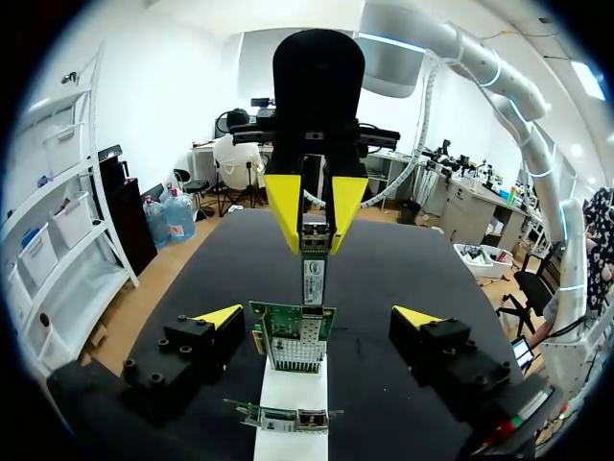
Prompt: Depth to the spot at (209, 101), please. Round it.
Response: approximately 2.18 m

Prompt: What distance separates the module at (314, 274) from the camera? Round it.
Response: approximately 0.12 m

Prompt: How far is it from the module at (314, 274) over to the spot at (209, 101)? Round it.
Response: approximately 3.27 m

